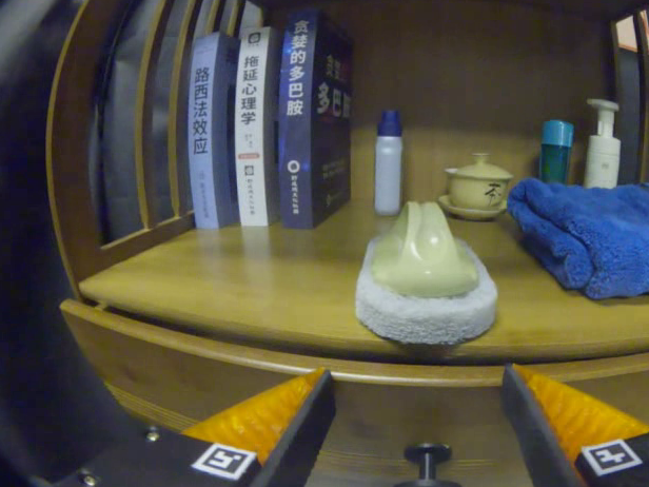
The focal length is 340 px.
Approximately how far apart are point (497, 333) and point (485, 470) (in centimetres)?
9.2

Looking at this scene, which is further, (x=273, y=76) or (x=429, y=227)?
(x=273, y=76)

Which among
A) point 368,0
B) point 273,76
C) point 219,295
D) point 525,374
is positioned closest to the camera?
point 525,374

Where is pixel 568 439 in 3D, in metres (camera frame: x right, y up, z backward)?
(0.065, -0.068, -0.066)

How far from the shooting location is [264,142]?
34.6 centimetres

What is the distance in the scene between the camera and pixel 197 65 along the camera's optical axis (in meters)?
0.317

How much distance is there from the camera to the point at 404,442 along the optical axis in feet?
0.458

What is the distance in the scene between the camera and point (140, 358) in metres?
0.176

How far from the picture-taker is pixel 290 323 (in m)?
0.183

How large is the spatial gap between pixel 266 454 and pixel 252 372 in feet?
0.239

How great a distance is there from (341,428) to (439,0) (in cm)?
58.0

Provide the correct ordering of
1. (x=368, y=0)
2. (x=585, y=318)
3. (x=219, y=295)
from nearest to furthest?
1. (x=585, y=318)
2. (x=219, y=295)
3. (x=368, y=0)

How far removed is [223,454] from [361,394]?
80 millimetres

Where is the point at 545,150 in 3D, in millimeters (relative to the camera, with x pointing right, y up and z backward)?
(253, 131, -332)

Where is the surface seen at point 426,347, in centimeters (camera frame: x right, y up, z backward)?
(4.6, -5.7, -15.1)

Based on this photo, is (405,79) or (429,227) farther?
(405,79)

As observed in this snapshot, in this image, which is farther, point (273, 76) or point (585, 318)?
point (273, 76)

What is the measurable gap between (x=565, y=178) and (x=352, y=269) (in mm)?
293

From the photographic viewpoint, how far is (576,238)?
0.177 meters

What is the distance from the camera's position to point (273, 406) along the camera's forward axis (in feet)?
0.372

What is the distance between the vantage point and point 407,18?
394 millimetres

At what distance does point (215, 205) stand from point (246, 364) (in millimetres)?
253

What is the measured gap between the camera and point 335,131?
39.8cm
